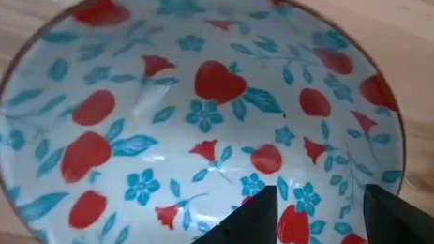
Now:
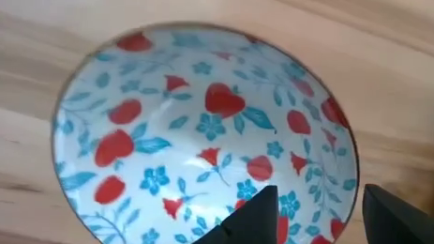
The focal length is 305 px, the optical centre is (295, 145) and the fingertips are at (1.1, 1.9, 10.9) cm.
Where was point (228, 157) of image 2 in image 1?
[227, 149]
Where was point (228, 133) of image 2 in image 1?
[226, 122]
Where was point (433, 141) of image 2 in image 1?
out of view
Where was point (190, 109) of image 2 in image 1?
[177, 96]
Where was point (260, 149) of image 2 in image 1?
[265, 137]
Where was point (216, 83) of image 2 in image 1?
[208, 61]
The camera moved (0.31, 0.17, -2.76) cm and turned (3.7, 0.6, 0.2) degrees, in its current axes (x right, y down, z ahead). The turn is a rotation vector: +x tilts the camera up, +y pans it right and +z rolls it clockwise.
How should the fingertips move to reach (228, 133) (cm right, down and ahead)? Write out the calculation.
In image 1: (226, 122)
Lens distortion: small
Without the rotation = (226, 122) rotated by (-3.7, -0.6, -0.2) degrees = (223, 142)
Parallax in y = 142 - 133 = 9 px, too small to triangulate
Estimated depth ~ 17.0 cm
Right of the camera = (x - centre x) * depth / focal length = (228 - 295) * 17.0 / 305 = -3.7 cm
Down from the camera = (y - centre y) * depth / focal length = (133 - 145) * 17.0 / 305 = -0.7 cm
From the fingertips = (right, down, depth) - fingertips = (-3.7, -0.7, 17.0) - (1.1, 1.9, 10.9) = (-4.8, -2.6, 6.1) cm
Between the fingers? no
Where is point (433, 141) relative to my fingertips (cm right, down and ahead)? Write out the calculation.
In image 1: out of view, so can't triangulate
Estimated depth ~ 17.9 cm
Right of the camera = (x - centre x) * depth / focal length = (433 - 295) * 17.9 / 305 = 8.1 cm
Down from the camera = (y - centre y) * depth / focal length = (141 - 145) * 17.9 / 305 = -0.2 cm
From the fingertips = (right, down, depth) - fingertips = (8.1, -0.2, 17.9) - (1.1, 1.9, 10.9) = (7.0, -2.1, 7.0) cm
Between the fingers? no
